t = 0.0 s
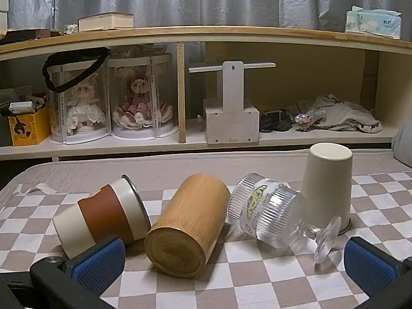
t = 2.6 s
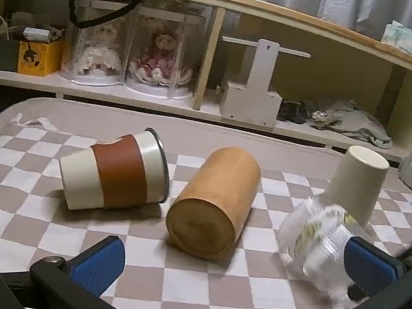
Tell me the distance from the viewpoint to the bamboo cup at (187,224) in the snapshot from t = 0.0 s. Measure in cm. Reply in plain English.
The scene depth at the bamboo cup at (187,224) in the snapshot from t = 0.0 s is 32.1 cm.
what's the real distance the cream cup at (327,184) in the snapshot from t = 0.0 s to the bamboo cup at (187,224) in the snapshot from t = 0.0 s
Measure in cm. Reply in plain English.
The vector from the cream cup at (327,184) in the snapshot from t = 0.0 s to the bamboo cup at (187,224) in the snapshot from t = 0.0 s has a length of 17.5 cm.
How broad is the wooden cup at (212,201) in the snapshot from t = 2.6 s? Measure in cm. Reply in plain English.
From the image, the width of the wooden cup at (212,201) in the snapshot from t = 2.6 s is estimated at 6.6 cm.
